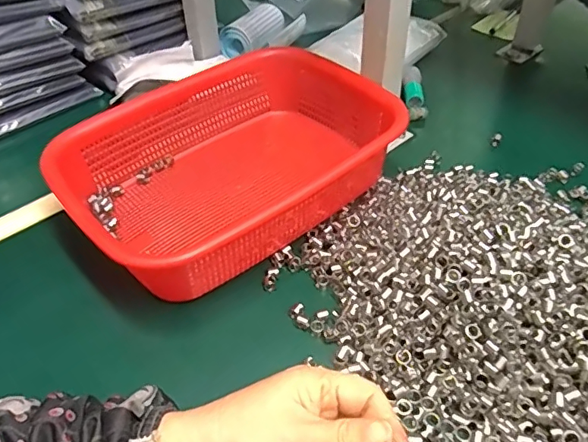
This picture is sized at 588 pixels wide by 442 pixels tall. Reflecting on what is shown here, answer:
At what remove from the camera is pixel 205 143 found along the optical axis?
1.800ft

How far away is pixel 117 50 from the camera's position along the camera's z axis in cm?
65.5

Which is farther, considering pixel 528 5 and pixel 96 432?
pixel 528 5

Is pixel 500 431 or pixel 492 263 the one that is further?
pixel 492 263

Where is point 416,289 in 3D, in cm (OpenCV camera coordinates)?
(8.9, 5.0, 37.5)

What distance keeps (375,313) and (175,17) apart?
51.0 cm

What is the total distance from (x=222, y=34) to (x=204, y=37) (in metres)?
0.039

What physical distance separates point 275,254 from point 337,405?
0.181 meters

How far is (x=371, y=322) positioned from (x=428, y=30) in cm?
49.0

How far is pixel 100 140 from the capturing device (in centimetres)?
47.8

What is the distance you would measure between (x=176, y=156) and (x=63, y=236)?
5.34 inches

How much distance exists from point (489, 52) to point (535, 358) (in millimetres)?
550

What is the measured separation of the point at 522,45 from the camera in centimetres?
72.2

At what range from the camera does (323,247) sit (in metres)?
0.437

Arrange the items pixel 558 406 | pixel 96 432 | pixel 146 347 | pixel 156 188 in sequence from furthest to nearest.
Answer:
1. pixel 156 188
2. pixel 146 347
3. pixel 558 406
4. pixel 96 432

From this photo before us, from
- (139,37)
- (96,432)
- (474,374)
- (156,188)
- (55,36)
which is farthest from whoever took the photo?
(139,37)

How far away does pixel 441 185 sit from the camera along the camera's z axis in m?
0.484

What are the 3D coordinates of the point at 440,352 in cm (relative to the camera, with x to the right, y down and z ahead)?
(10.0, 8.9, 34.9)

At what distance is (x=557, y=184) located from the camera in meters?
0.503

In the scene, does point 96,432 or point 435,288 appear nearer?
point 96,432

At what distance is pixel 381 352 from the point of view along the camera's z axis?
0.357 meters

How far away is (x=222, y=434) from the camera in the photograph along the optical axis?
252 mm

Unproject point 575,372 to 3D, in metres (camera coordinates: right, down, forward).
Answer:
(0.177, 0.095, 0.322)
